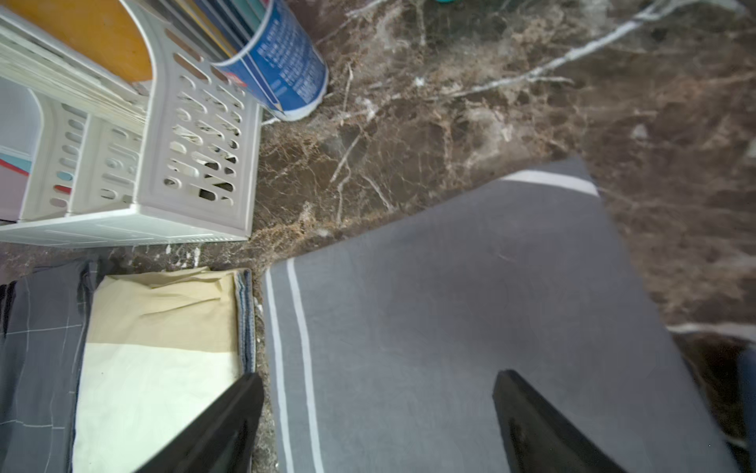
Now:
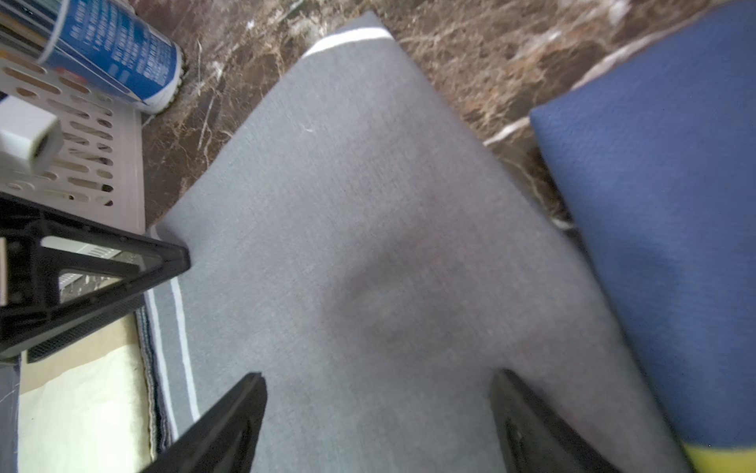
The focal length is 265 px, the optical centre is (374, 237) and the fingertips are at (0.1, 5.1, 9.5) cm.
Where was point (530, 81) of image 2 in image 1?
[725, 293]
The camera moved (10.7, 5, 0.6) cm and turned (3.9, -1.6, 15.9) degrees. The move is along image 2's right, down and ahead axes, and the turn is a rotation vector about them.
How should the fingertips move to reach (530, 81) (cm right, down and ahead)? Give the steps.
In image 1: (725, 293)
Lens distortion: small
Without the rotation = (725, 293) rotated by (-3.9, 1.6, -15.9) degrees = (752, 210)
Disparity in x = 752 - 530 = 222 px
Pixels from centre = 752 - 374 = 378 px
Depth = (focal length * move right - pixels from centre * move ahead) / disparity = (265 * 10.7 - 378 * 0.6) / 222 = (2835.5 - 226.8) / 222 = 2608.7 / 222 = 11.8 cm
Right of the camera: about 6.9 cm
Down from the camera: about -6.5 cm
From the fingertips = (right, down, depth) - fingertips = (6.9, -6.5, 11.8) - (0.1, 5.1, 9.5) = (6.8, -11.6, 2.3) cm
Between the fingers? no
